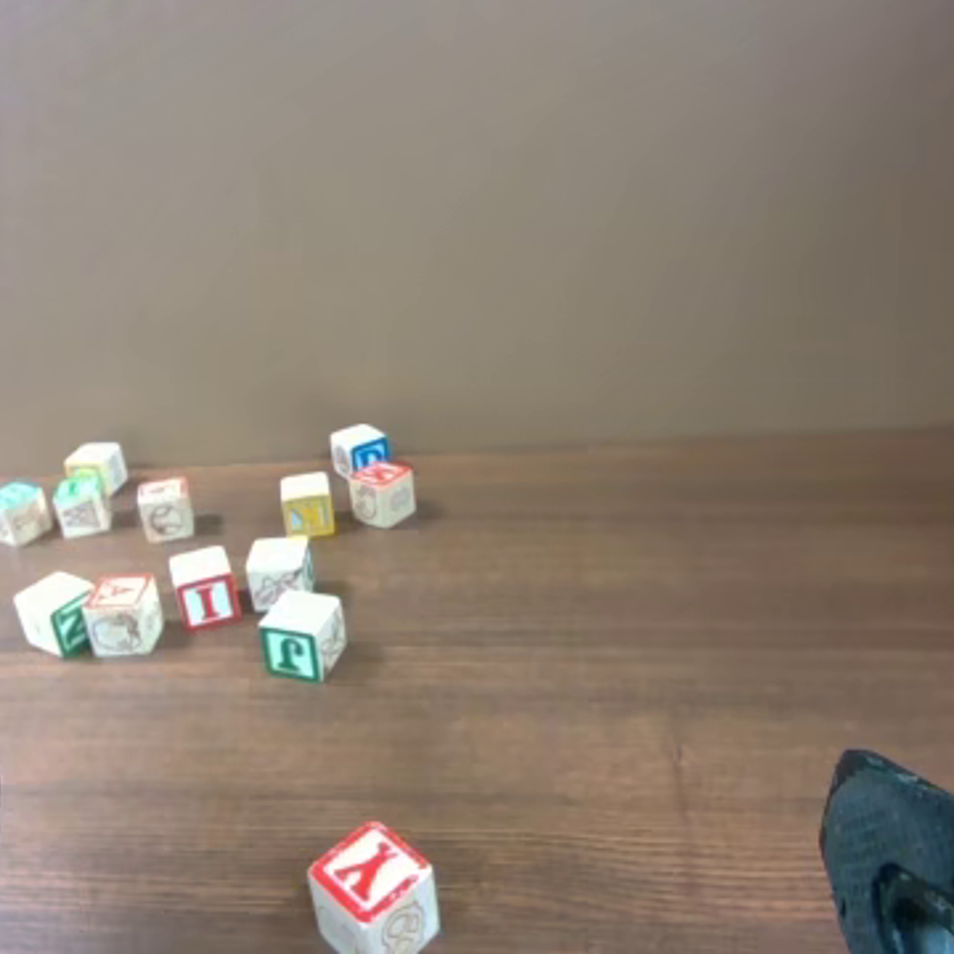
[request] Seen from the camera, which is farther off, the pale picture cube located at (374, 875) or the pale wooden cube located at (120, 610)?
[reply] pale wooden cube
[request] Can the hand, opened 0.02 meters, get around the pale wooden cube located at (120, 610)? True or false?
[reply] false
